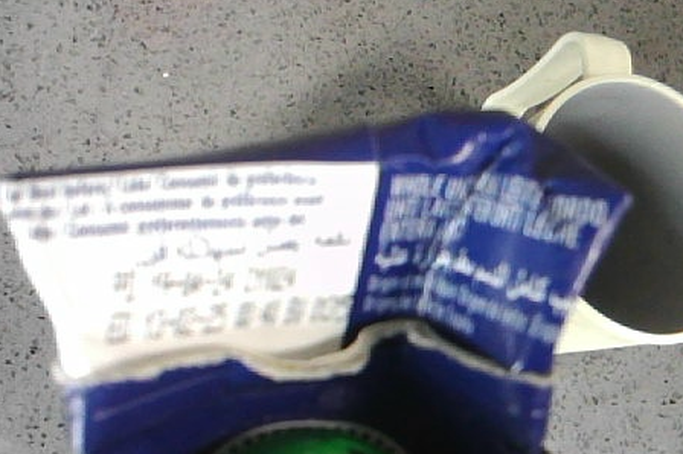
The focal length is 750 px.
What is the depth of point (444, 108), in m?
0.32
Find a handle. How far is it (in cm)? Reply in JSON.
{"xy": [580, 55], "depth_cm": 23.9}
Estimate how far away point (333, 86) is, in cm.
30.4
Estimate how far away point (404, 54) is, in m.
0.32
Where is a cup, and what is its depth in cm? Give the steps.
Pixel: (674, 271)
Edges: (582, 34), (674, 343)
Size in pixels = sqrt((674 - 582)^2 + (343 - 34)^2) = 322 px
Real size: about 10.1 cm
Distance = focal length * real size / size in pixels = 750 * 10.1 / 322 = 23.5 cm
